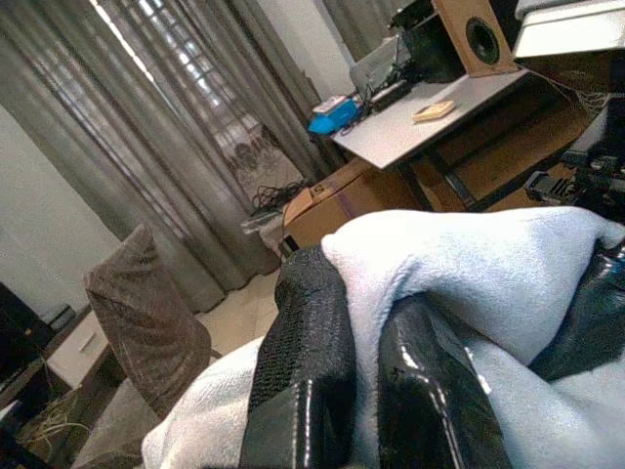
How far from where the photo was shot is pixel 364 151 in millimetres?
1054

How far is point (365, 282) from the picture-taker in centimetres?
7.3

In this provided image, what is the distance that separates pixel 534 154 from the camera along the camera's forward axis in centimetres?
96.9

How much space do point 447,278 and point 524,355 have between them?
0.035m

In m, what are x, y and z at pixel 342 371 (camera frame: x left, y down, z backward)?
(-0.004, 0.021, -0.061)

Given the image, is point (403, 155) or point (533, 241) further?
point (403, 155)

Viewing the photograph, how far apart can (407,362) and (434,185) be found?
3.242 ft

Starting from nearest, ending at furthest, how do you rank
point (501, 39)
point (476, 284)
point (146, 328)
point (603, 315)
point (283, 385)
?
point (283, 385)
point (476, 284)
point (603, 315)
point (501, 39)
point (146, 328)

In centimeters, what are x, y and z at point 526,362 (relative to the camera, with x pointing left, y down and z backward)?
(-5.1, 3.1, -9.5)

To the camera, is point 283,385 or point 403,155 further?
point 403,155

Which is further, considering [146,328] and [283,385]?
[146,328]

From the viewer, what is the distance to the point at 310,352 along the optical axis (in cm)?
6.2

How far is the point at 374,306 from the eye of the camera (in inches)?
2.73

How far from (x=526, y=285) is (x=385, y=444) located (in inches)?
2.01

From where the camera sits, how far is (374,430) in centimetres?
6.7

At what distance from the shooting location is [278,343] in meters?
0.067

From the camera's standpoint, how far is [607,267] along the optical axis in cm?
10.9

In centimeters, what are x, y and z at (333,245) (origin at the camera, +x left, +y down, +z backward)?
(-0.4, 0.2, -8.4)

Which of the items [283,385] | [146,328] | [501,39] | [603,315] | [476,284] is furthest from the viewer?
[146,328]

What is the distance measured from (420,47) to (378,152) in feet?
1.368

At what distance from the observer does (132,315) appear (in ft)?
3.289

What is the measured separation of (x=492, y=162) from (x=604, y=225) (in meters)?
0.943
